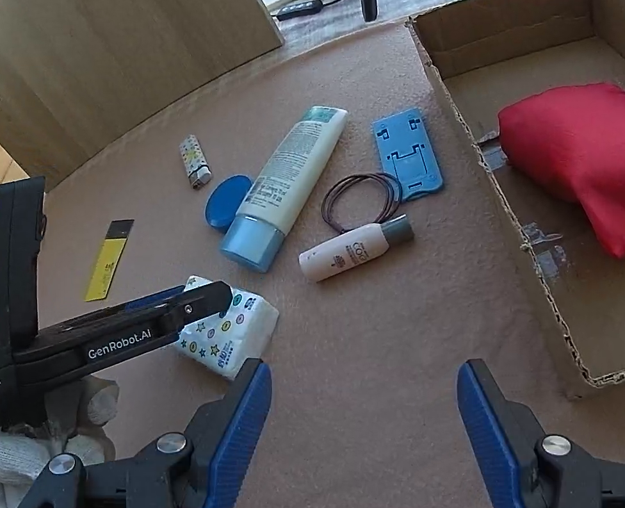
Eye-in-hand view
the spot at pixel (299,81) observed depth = 37.1 cm
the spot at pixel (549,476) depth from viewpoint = 6.2 cm
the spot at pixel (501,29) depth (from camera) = 23.9 cm
